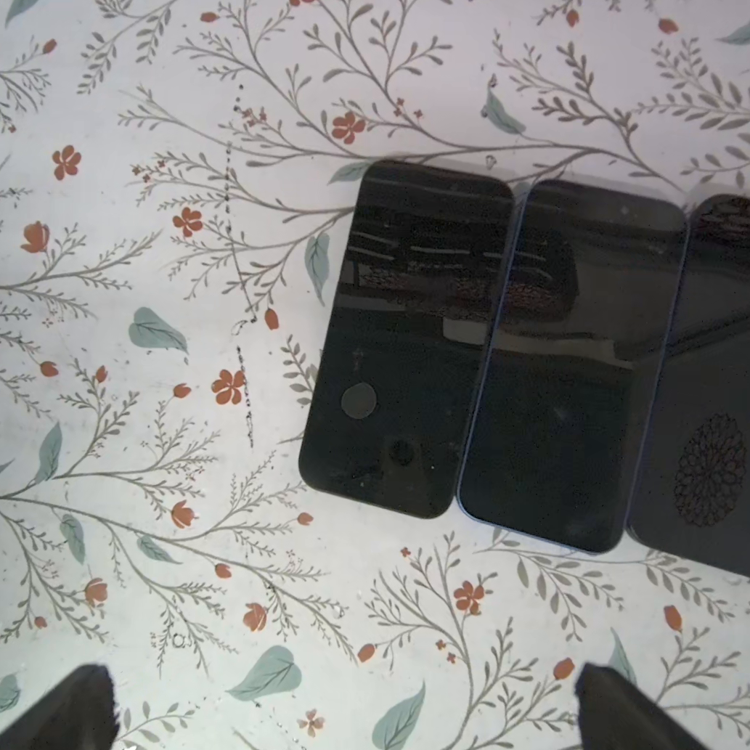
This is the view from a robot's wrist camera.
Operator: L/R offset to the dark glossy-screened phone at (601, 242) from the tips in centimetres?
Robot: Right by 11.3 cm.
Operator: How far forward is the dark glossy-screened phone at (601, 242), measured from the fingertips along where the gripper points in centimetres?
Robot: Around 16.8 cm.
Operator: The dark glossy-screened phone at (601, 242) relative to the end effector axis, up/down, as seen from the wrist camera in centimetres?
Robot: Up by 5.7 cm.
